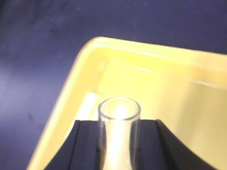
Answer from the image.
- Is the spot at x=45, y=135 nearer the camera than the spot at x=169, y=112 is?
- no
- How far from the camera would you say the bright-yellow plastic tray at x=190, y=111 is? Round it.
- 0.23 metres
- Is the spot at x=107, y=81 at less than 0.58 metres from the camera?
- yes
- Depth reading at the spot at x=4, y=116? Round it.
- 0.51 metres
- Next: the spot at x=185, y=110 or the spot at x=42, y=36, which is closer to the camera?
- the spot at x=185, y=110
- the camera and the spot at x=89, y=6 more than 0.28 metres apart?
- yes
